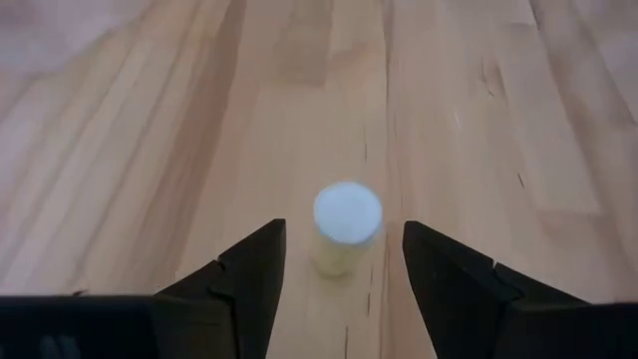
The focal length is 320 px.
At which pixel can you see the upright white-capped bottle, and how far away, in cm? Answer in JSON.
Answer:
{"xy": [348, 225], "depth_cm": 12.1}

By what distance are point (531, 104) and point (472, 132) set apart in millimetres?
62

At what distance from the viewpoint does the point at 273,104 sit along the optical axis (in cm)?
23.5

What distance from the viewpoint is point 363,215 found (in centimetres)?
12.4

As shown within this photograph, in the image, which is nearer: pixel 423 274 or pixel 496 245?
pixel 423 274

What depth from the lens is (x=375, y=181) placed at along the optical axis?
0.205 m

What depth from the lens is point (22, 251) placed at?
0.172 m

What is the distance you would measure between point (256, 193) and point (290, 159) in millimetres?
33

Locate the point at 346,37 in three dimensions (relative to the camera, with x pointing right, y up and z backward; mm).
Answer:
(22, 125, -277)

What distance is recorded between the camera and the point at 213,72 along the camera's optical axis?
0.815 ft

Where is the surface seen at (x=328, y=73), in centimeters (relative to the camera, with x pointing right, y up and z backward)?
(0.6, 8.6, -25.4)

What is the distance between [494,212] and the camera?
0.650ft

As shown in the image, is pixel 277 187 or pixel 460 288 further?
pixel 277 187

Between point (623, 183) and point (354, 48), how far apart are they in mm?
216

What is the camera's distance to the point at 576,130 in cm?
23.5

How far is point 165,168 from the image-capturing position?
0.666 ft

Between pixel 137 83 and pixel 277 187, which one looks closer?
pixel 277 187

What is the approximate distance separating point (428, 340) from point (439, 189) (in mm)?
89
